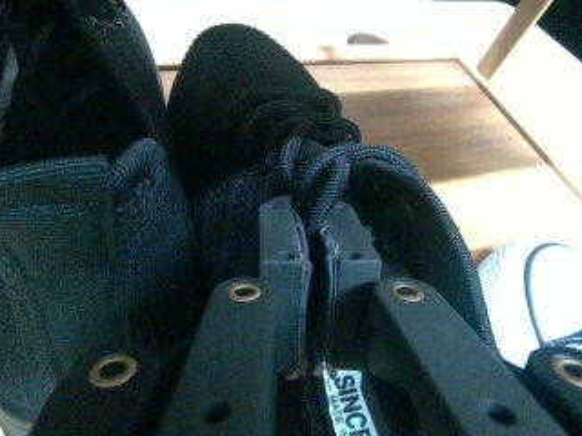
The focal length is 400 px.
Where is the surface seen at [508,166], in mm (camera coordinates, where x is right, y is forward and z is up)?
(161, 304, 39)

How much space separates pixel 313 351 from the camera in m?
0.088

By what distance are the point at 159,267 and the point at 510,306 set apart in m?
0.168

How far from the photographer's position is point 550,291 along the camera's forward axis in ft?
0.631

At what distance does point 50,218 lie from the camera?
0.066 metres

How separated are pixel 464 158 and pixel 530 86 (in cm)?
16.1

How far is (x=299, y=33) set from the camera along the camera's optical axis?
0.355 m

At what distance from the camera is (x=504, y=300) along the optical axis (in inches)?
7.64

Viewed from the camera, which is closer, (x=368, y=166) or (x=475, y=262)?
(x=368, y=166)

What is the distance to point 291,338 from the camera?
8.2cm

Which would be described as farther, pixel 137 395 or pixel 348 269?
pixel 348 269

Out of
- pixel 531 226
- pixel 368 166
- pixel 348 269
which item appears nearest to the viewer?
pixel 348 269

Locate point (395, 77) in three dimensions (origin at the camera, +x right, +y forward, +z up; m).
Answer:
(0.088, 0.339, 0.119)

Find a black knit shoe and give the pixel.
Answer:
[262,99]

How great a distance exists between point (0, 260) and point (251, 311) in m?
0.050

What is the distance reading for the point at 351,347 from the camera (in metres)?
0.085

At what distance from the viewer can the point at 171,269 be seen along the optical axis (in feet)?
0.348

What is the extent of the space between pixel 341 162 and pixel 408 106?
24.0 cm
